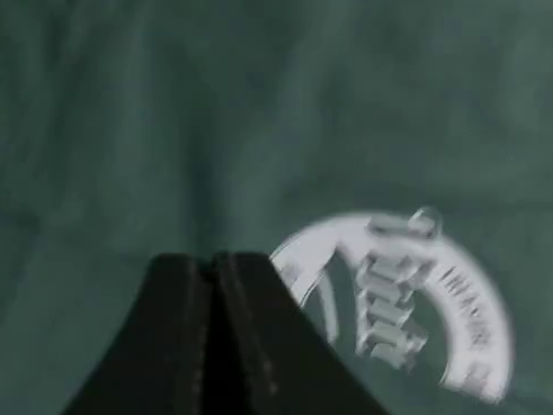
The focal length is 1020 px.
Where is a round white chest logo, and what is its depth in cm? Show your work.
Pixel: (377, 257)
Endpoints: (334, 216), (479, 397)
Size in pixels = √((479 - 334)² + (397 - 216)²) = 232 px
Actual size ≈ 7.2 cm
Depth = focal length · actual size / size in pixels = 1020 · 7.2 / 232 = 31.7 cm
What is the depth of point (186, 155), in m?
0.368
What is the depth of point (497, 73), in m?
0.360
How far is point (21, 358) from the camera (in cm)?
34.8
